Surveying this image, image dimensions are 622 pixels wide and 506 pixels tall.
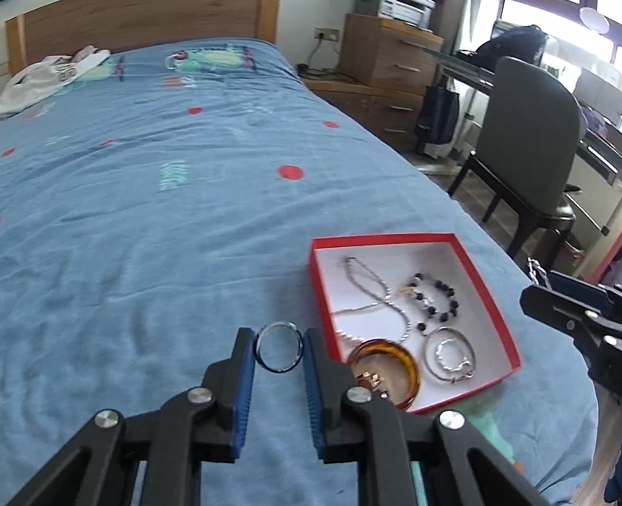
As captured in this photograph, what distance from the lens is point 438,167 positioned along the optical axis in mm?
1811

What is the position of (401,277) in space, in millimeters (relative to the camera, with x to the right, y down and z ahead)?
(113, 29, 371)

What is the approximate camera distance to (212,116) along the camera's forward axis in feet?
2.208

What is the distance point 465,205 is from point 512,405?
152.6cm

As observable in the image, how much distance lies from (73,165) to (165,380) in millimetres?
481

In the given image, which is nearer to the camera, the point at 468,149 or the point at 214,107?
the point at 214,107

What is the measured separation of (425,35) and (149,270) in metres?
1.873

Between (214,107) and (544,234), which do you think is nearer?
(214,107)

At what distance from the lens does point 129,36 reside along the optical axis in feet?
3.550

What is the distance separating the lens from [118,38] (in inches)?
41.78

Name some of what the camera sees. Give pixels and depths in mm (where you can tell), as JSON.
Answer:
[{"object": "silver bangle", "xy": [448, 353]}, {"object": "amber bangle", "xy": [389, 368]}, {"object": "blue bedspread", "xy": [134, 244], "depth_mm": 332}, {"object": "small dark metal ring", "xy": [279, 347]}, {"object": "dark bead bracelet", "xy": [436, 294]}, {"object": "white garment", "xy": [44, 79], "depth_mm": 750}]

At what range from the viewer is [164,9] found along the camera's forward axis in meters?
1.071

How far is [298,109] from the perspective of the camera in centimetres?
80.4

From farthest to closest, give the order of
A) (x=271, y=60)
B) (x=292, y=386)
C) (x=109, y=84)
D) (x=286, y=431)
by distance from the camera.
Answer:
1. (x=271, y=60)
2. (x=109, y=84)
3. (x=292, y=386)
4. (x=286, y=431)

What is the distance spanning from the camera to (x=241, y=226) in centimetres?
39.1

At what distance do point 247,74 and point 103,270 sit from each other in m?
1.057

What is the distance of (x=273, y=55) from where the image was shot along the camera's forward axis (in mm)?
1195

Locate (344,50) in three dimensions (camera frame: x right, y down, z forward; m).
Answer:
(0.244, -1.273, 1.636)
